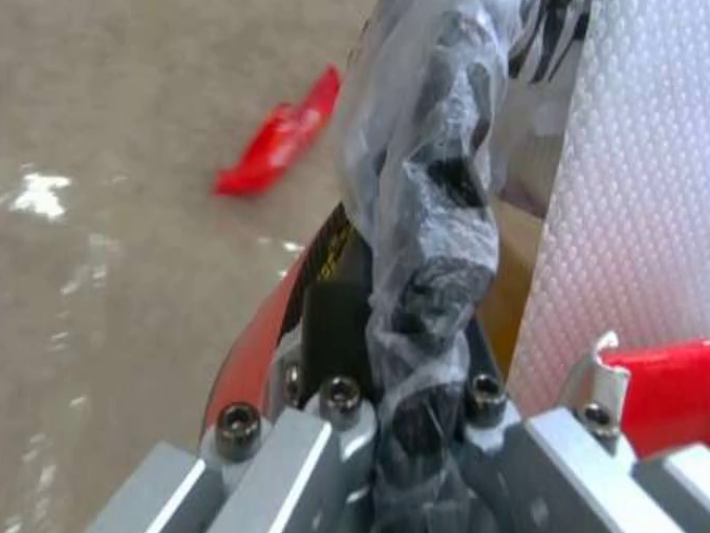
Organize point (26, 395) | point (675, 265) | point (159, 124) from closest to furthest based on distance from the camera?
1. point (675, 265)
2. point (26, 395)
3. point (159, 124)

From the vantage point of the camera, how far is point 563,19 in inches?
4.27

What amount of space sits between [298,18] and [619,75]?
662 millimetres

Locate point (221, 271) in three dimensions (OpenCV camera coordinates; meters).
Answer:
(-0.141, 0.003, 0.538)

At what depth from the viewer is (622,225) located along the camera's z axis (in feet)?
0.418

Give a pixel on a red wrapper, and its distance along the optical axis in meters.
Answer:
(281, 134), 0.581 meters

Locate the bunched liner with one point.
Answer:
(422,314)

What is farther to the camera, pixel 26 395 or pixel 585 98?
pixel 26 395

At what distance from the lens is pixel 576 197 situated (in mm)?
120

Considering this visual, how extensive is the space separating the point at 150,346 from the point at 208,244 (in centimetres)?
10.4

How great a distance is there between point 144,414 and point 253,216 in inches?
7.95

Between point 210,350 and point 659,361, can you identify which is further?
point 210,350

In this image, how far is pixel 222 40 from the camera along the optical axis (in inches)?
25.56

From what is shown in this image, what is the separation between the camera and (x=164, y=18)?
622 mm

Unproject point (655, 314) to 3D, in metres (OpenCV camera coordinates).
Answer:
(0.080, 0.010, 0.140)

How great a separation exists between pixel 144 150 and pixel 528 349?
510mm

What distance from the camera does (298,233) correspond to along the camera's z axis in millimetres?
594

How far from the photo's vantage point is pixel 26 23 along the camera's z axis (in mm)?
543

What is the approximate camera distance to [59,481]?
0.411m
